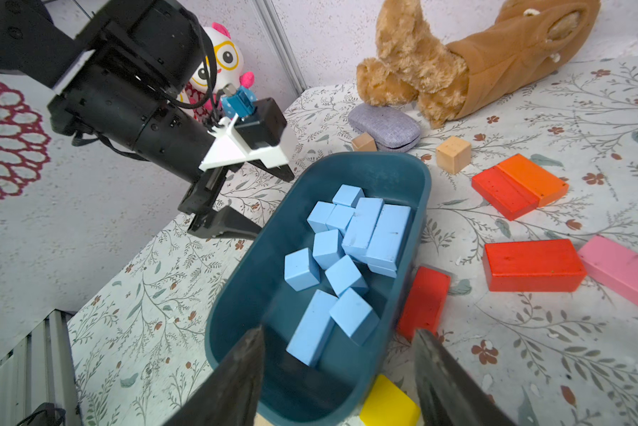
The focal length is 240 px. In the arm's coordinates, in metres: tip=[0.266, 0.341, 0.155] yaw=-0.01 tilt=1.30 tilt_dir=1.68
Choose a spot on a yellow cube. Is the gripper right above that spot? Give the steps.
Yellow cube: pixel (389, 409)
Where the gripper would land: (400, 401)
Offset right in the picture: about -0.009 m
Offset up in the picture: about -0.003 m
Picture right, in the arm's axes = (cos(yaw), sin(yaw)) = (cos(-0.01), sin(-0.01)) = (1.000, -0.010)
Picture up, in the arm's axes = (-sin(yaw), cos(yaw)) = (0.010, 1.000)
Move = offset right * picture right + offset up * picture up = -0.009 * (1.000, -0.010) + (-0.003) * (0.010, 1.000) = (-0.009, -0.003) m
Target = tip + move = (0.266, 0.341) + (-0.009, -0.003) = (0.257, 0.338) m
Distance to move = sqrt((-0.009)^2 + (-0.003)^2) = 0.009 m
Lined up (within 0.02 m)? 0.009 < 0.02, so yes
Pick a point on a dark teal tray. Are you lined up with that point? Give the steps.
Dark teal tray: pixel (307, 395)
Where the gripper would land: (400, 401)
Offset right in the picture: about -0.080 m
Offset up in the picture: about 0.010 m
Picture right, in the arm's axes = (cos(yaw), sin(yaw)) = (cos(-0.01), sin(-0.01)) = (1.000, -0.010)
Picture up, in the arm's axes = (-sin(yaw), cos(yaw)) = (0.010, 1.000)
Move = offset right * picture right + offset up * picture up = -0.080 * (1.000, -0.010) + 0.010 * (0.010, 1.000) = (-0.080, 0.011) m
Target = tip + move = (0.266, 0.341) + (-0.080, 0.011) = (0.186, 0.352) m
Distance to move = sqrt((-0.080)^2 + 0.011^2) = 0.081 m
Lined up (within 0.02 m)? 0.081 >= 0.02, so no
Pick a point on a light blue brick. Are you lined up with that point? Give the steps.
Light blue brick: pixel (311, 334)
Where the gripper would land: (400, 401)
Offset right in the picture: about -0.071 m
Offset up in the picture: about 0.049 m
Picture right, in the arm's axes = (cos(yaw), sin(yaw)) = (cos(-0.01), sin(-0.01)) = (1.000, -0.010)
Picture up, in the arm's axes = (-sin(yaw), cos(yaw)) = (0.010, 1.000)
Move = offset right * picture right + offset up * picture up = -0.071 * (1.000, -0.010) + 0.049 * (0.010, 1.000) = (-0.071, 0.050) m
Target = tip + move = (0.266, 0.341) + (-0.071, 0.050) = (0.195, 0.391) m
Distance to move = sqrt((-0.071)^2 + 0.050^2) = 0.087 m
Lined up (within 0.02 m)? 0.087 >= 0.02, so no
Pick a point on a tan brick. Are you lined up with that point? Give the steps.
Tan brick: pixel (453, 152)
Where the gripper would land: (400, 401)
Offset right in the picture: about 0.107 m
Offset up in the picture: about 0.221 m
Picture right, in the arm's axes = (cos(yaw), sin(yaw)) = (cos(-0.01), sin(-0.01)) = (1.000, -0.010)
Picture up, in the arm's axes = (-sin(yaw), cos(yaw)) = (0.010, 1.000)
Move = offset right * picture right + offset up * picture up = 0.107 * (1.000, -0.010) + 0.221 * (0.010, 1.000) = (0.109, 0.220) m
Target = tip + move = (0.266, 0.341) + (0.109, 0.220) = (0.375, 0.561) m
Distance to move = sqrt(0.109^2 + 0.220^2) = 0.246 m
Lined up (within 0.02 m)? 0.246 >= 0.02, so no
